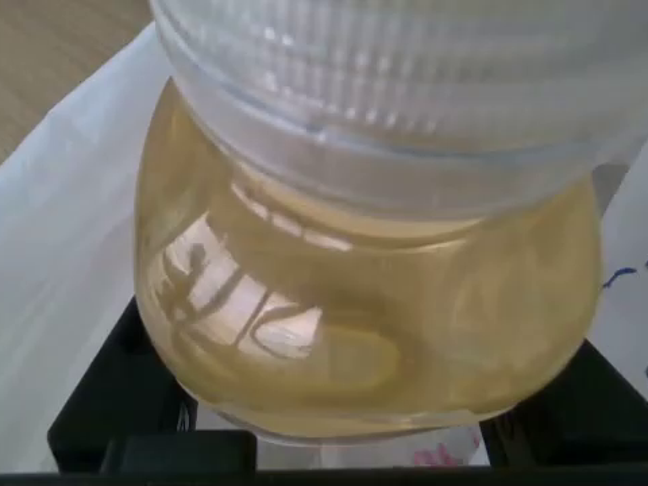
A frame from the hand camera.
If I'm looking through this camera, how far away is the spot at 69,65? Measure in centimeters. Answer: 26.8 centimeters
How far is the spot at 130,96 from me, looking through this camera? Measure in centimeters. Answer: 13.2 centimeters
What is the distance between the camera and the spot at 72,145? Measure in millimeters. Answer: 123 millimeters
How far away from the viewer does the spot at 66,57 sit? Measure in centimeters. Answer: 27.2 centimeters
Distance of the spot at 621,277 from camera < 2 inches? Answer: No
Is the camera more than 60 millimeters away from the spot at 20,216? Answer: Yes
